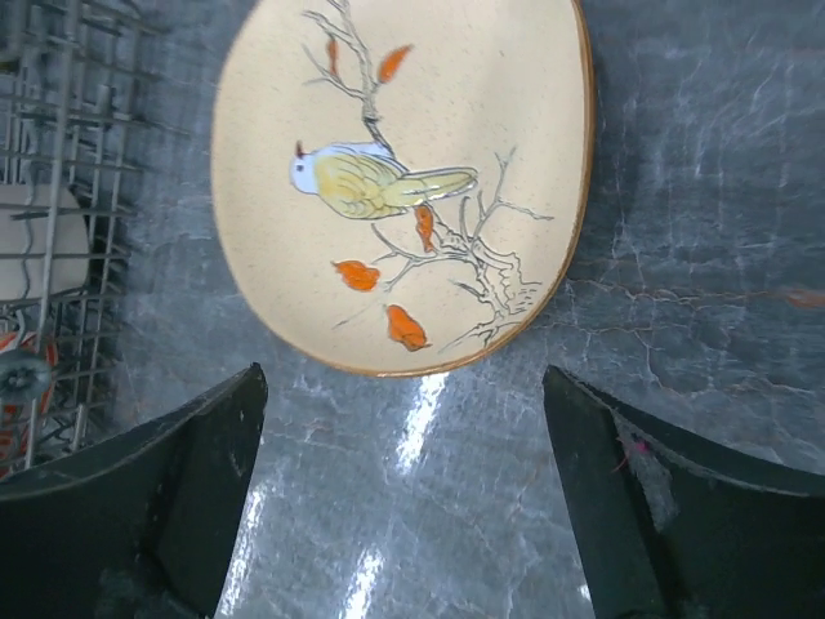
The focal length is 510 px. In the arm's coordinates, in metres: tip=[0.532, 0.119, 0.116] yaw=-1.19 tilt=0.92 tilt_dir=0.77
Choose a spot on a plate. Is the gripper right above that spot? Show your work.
Plate: at (402, 145)
Going straight down, the gripper lands at: (476, 355)
Offset right in the image ≈ -0.041 m
Offset up in the image ≈ 0.095 m
Image right, in the arm's axes = (cos(yaw), sin(yaw)) = (cos(-1.19), sin(-1.19)) = (0.372, -0.928)
Image up, in the arm's axes = (-sin(yaw), cos(yaw)) = (0.928, 0.372)
Move = offset right × image right + offset up × image up = -0.041 × (0.372, -0.928) + 0.095 × (0.928, 0.372) = (0.073, 0.073) m
Goal = tip + move = (0.532, 0.119) + (0.073, 0.073) = (0.605, 0.192) m
Distance to move = √(0.073² + 0.073²) = 0.103 m
Lined up (within 0.02 m)? 0.103 ≥ 0.02, so no
